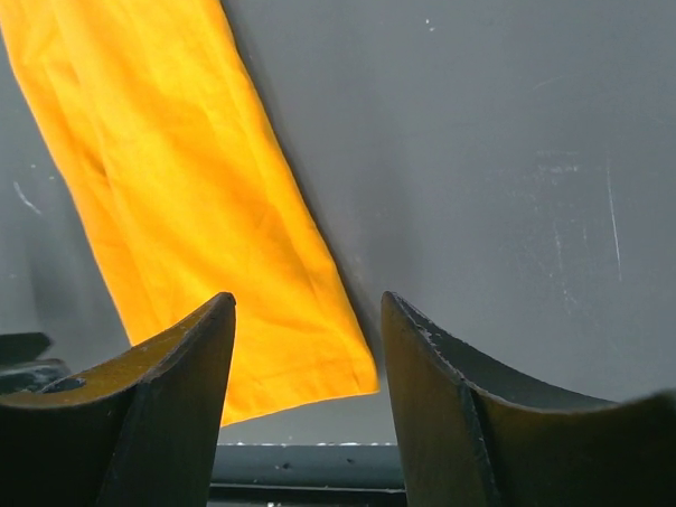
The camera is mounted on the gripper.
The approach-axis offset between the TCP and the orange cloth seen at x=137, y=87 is 0.190 m.
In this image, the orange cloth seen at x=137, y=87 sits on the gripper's left.
